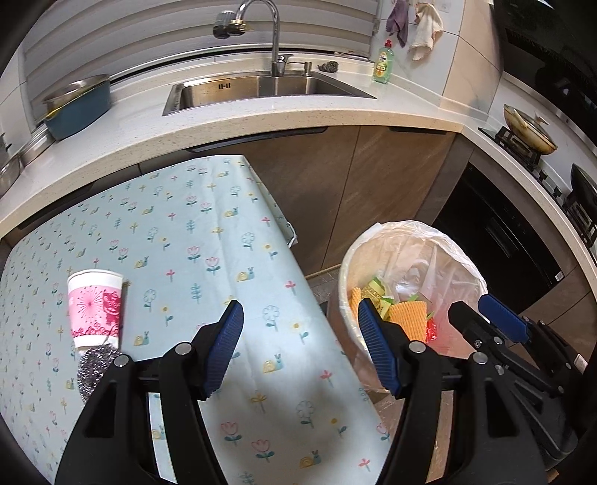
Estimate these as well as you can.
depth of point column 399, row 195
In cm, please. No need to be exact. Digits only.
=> 82
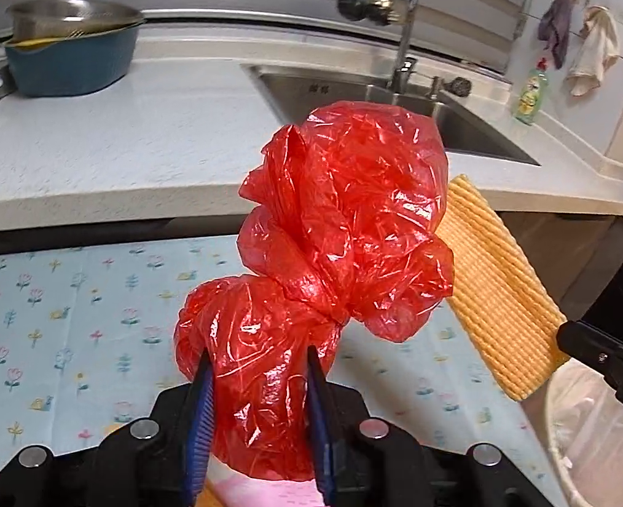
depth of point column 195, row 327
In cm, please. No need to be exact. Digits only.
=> 11
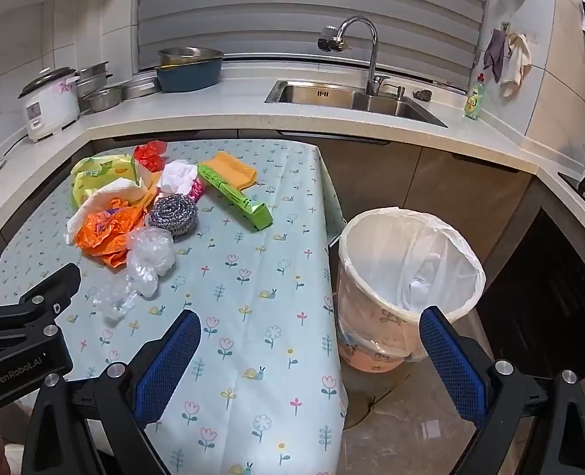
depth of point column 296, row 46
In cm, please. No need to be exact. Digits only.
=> 98
